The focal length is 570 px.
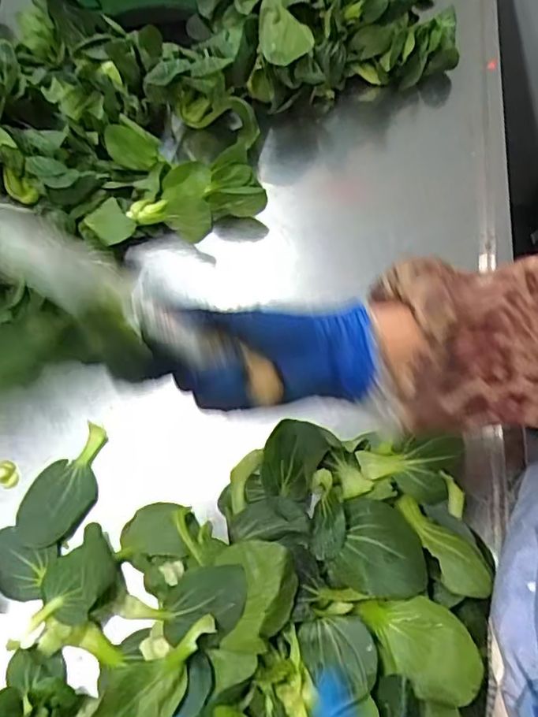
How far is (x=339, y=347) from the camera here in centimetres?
33.9

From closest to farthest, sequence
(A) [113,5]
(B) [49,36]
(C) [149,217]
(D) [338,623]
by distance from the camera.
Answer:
(D) [338,623]
(C) [149,217]
(B) [49,36]
(A) [113,5]

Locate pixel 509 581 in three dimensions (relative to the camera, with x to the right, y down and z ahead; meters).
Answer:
(0.150, 0.139, 0.353)

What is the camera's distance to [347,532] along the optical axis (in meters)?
0.412

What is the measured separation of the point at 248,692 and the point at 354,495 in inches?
6.25

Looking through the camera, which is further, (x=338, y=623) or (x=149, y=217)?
(x=149, y=217)

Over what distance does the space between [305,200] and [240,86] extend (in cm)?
15.5

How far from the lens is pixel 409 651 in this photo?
0.354 m

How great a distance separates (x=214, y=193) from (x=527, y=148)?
1145mm

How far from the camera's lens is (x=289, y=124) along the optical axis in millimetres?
703

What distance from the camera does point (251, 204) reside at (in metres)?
0.613

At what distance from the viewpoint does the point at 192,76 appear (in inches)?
23.62

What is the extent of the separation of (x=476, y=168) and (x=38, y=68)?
0.554 metres

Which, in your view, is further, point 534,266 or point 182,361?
point 534,266

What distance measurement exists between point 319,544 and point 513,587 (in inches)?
5.16

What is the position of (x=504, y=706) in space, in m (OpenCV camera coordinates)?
(0.130, 0.193, 0.314)

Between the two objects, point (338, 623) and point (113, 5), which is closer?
point (338, 623)

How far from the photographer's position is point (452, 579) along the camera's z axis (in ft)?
1.287

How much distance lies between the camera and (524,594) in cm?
34.0

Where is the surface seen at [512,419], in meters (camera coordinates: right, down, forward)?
(0.159, 0.040, 0.371)

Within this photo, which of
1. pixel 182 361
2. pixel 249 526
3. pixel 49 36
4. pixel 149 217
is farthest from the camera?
pixel 49 36

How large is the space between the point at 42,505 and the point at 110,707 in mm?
170

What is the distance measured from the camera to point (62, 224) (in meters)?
0.530
